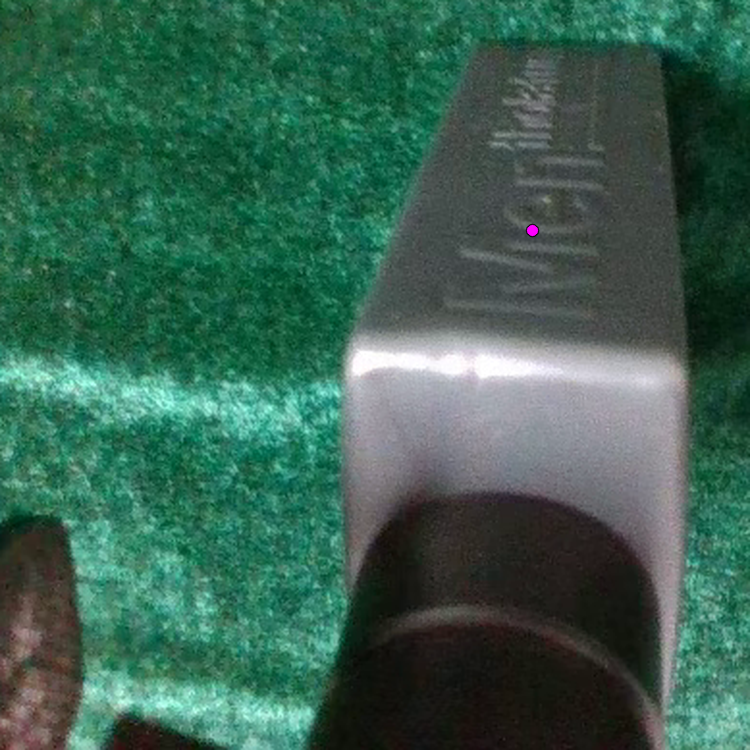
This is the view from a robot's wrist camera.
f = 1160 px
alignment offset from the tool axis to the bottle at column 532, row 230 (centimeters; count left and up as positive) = -0.1, +3.2
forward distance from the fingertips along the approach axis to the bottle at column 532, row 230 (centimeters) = 2.2
